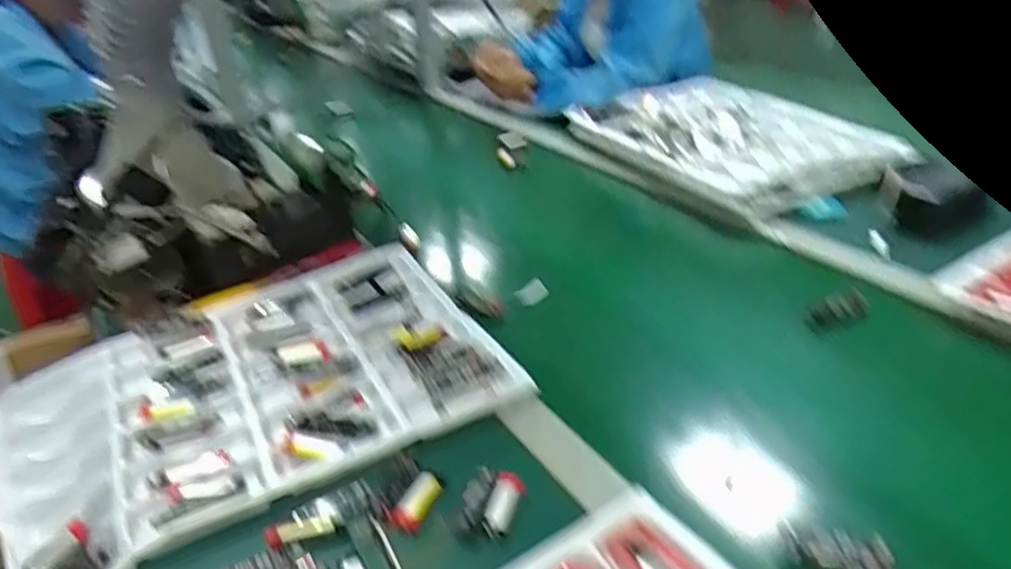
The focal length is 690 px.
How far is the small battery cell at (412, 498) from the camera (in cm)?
52.4
